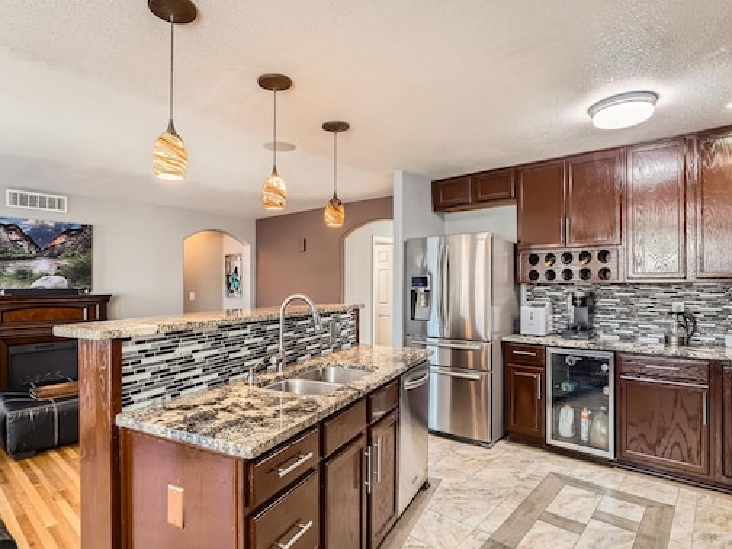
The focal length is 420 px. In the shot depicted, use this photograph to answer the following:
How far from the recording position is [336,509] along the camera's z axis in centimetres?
172

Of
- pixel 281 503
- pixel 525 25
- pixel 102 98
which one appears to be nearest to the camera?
pixel 281 503

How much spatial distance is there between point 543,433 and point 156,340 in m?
3.22

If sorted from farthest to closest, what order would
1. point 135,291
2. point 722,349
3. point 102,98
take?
point 135,291
point 722,349
point 102,98

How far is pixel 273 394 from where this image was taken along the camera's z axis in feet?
6.02

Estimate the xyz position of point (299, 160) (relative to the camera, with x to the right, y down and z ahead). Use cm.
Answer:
(-60, -102, 382)

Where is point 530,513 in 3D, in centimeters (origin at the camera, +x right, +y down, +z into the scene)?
(100, 147, 262)

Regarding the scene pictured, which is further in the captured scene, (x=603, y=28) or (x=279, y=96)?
(x=279, y=96)

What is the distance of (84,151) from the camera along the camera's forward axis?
350 centimetres

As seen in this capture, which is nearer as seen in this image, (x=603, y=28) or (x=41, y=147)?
(x=603, y=28)

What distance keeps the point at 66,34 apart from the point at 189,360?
1546mm

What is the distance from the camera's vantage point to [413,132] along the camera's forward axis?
3.14 m

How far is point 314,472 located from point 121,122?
268cm

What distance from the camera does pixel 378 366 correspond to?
7.92 feet

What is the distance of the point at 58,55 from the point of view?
2.01 meters

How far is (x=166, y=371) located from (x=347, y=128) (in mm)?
2076

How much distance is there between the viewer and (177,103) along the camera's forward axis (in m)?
2.56

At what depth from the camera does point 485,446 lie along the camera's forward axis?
3665 millimetres

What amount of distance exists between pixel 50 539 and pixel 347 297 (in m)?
4.26

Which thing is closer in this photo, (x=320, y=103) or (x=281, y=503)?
(x=281, y=503)

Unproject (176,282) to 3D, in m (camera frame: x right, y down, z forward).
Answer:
(-2.78, 0.12, 6.07)

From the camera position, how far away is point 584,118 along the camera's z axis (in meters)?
2.93

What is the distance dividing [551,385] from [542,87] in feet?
7.59
